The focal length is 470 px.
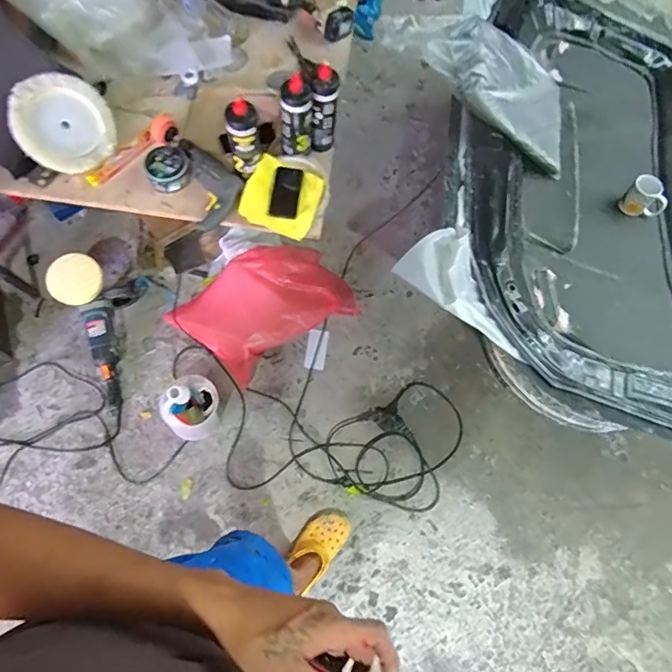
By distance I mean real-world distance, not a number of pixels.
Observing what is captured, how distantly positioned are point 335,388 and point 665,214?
118.1cm

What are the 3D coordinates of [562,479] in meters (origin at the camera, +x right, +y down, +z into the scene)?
(0.698, 0.442, 1.434)

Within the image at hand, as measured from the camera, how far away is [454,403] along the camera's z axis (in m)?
1.521

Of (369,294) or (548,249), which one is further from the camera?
(369,294)

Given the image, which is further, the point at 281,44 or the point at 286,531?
the point at 281,44

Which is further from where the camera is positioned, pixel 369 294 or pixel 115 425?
pixel 369 294

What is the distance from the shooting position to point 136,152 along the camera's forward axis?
136.7cm

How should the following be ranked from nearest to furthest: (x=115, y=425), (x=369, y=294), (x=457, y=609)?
1. (x=457, y=609)
2. (x=115, y=425)
3. (x=369, y=294)

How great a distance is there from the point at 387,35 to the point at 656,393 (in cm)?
117.1

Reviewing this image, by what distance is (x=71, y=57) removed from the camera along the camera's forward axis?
158.8 centimetres

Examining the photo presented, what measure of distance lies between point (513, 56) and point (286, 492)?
149.6 cm

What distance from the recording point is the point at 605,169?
1522 millimetres

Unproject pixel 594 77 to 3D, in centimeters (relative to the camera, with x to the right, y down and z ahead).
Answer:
(91.0, -91.0, 163.9)

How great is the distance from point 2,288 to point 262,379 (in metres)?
0.943

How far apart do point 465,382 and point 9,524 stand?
4.459ft

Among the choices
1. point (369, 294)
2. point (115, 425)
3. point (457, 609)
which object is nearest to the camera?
point (457, 609)

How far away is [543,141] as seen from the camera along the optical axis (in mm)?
1347

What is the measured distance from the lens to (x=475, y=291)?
3.552 feet

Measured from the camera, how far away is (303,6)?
64.01 inches

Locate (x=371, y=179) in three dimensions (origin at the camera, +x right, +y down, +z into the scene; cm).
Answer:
(14.2, -62.9, 186.8)

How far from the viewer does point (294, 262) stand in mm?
1595

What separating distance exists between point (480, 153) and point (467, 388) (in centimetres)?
72.0

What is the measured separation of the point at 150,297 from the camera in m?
1.609
